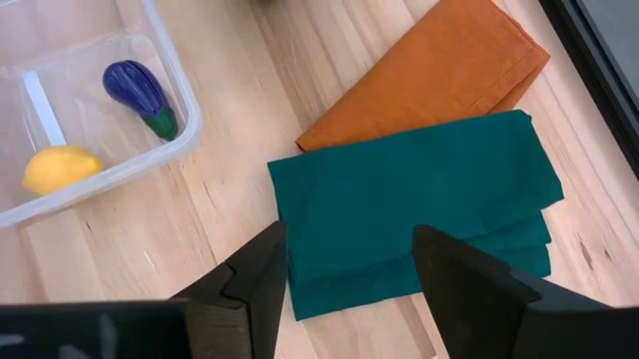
### Suppose a hand passes sideways just in front of the lens, blocking the white strip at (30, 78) later than the purple eggplant. From which side, left or right, did it enter?
Right.

### If only the right half of the picture were kept, would the part of the dark green cloth at (457, 176) be cropped out?
No.

### From the camera's angle, does the white strip head right if it's pushed away from the purple eggplant?
No.

